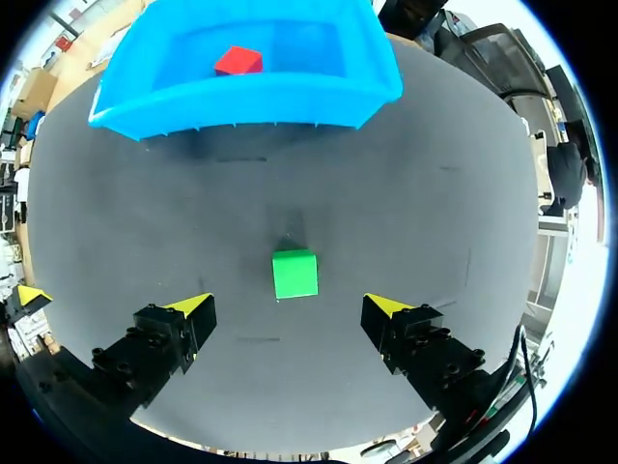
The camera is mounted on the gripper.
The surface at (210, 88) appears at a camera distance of 8 centimeters.
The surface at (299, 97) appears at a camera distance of 11 centimeters.
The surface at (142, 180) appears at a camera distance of 15 centimeters.
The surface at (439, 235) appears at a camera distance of 17 centimeters.
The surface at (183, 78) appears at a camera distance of 14 centimeters.
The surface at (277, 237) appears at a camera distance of 16 centimeters.
